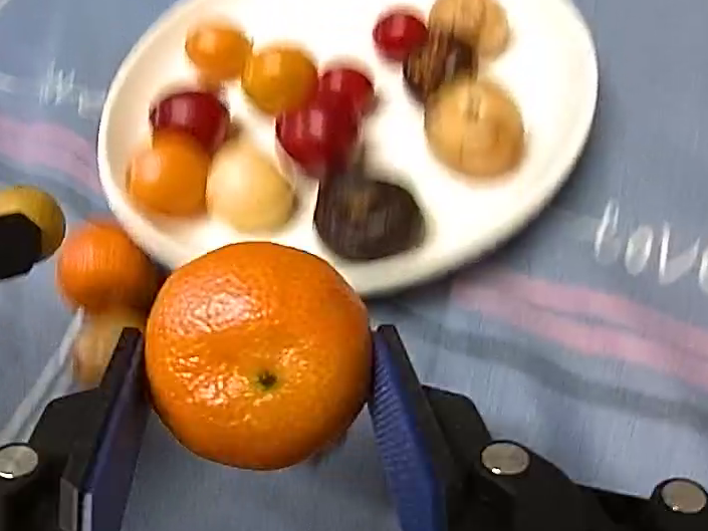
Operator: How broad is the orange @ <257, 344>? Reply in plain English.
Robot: The orange @ <257, 344> is approximately 41 millimetres in width.
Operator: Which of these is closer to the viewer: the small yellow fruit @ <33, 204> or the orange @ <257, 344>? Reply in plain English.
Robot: Out of the small yellow fruit @ <33, 204> and the orange @ <257, 344>, closest to the camera is the orange.
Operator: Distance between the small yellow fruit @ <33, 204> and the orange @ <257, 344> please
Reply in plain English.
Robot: distance from the small yellow fruit @ <33, 204> to the orange @ <257, 344> is roughly 108 millimetres
